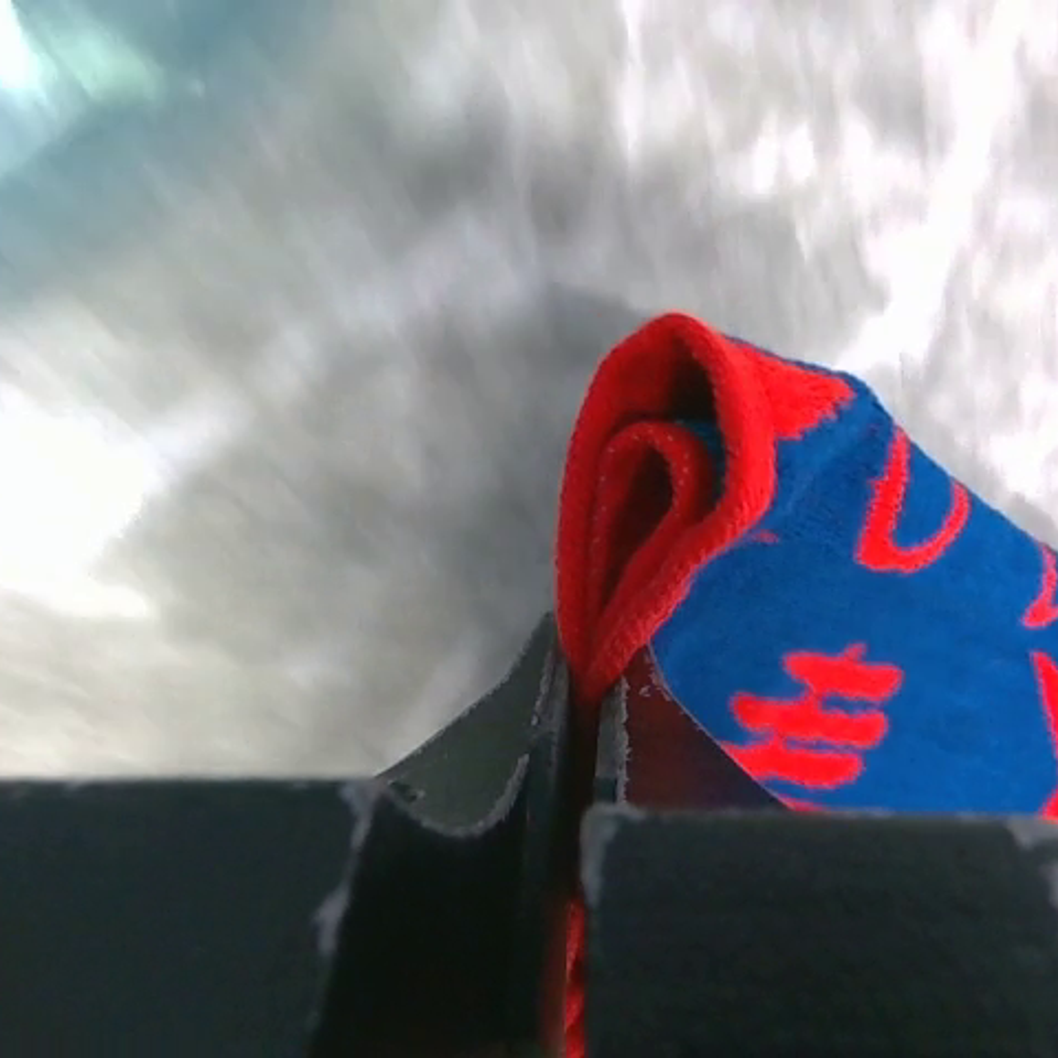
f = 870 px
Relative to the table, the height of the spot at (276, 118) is 0 cm.
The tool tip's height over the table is 5 cm.
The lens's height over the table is 18 cm.
